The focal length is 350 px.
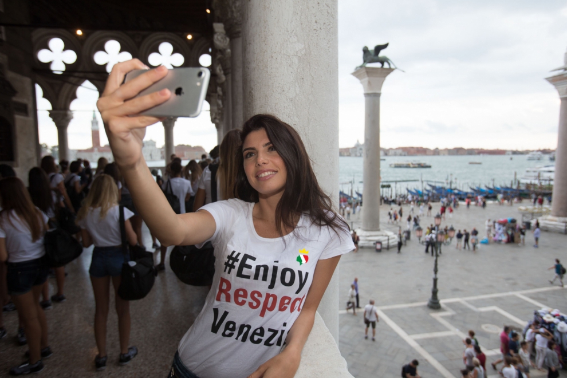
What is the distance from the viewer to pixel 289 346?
1257mm

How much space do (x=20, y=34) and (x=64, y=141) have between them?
16.5ft

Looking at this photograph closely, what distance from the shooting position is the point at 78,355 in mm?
3174

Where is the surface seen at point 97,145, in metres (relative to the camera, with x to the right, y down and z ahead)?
(-12.74, -3.00, 24.31)

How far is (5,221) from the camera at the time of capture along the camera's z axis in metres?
3.08

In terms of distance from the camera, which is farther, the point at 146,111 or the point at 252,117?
the point at 252,117

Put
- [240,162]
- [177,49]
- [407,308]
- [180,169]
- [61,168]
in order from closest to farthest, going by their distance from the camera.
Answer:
[240,162]
[180,169]
[61,168]
[407,308]
[177,49]

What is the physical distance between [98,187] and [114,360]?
5.02 ft

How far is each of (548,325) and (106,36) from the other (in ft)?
53.8

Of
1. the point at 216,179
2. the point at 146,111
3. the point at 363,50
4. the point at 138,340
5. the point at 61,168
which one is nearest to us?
the point at 146,111

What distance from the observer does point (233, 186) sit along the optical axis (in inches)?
67.4

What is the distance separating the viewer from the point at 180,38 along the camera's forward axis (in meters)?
13.5

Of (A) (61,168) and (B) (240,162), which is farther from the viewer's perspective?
(A) (61,168)

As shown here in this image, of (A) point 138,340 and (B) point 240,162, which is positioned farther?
(A) point 138,340

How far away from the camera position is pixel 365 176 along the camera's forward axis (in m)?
16.5

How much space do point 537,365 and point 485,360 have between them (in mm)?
1104

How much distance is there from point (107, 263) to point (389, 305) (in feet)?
33.3

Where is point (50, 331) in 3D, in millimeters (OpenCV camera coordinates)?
(-2366, 1449, 3596)

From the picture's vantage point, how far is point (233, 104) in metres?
4.36

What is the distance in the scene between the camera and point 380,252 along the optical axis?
17.0m

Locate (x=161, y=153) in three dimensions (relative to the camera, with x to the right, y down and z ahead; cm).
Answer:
(-568, -167, 1655)

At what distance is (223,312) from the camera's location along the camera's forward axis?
4.30ft

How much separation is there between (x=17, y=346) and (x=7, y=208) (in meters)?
1.34
